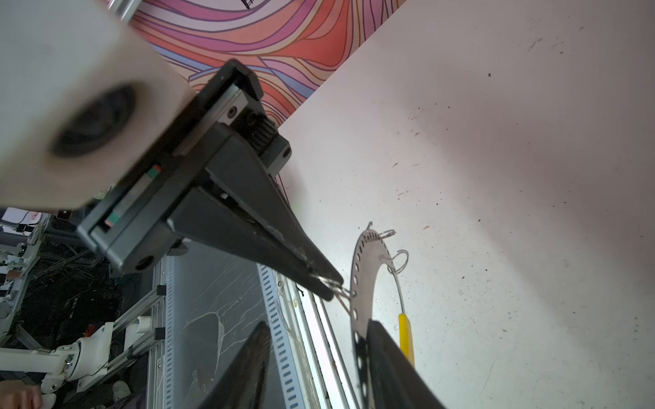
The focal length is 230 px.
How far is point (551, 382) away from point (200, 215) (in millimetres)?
379

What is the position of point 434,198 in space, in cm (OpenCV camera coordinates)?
(19.2, -0.8, 36.8)

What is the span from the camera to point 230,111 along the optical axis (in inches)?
4.45

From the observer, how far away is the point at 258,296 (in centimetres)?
49.6

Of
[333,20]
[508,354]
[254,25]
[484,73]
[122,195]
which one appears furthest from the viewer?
[333,20]

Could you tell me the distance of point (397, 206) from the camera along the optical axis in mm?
397

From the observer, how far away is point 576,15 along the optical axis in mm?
340

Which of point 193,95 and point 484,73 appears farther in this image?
point 484,73

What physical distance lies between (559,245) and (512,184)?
86mm

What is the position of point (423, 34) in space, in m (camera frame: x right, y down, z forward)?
(0.230, -0.334, 0.482)

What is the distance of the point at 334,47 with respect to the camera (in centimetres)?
60.6

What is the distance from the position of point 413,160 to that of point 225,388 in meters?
0.417

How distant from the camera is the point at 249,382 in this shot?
6.7 centimetres

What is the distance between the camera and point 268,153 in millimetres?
147

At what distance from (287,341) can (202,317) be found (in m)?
0.267

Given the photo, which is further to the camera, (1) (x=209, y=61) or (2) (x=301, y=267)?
(1) (x=209, y=61)

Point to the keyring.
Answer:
[364,269]

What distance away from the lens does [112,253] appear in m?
0.090
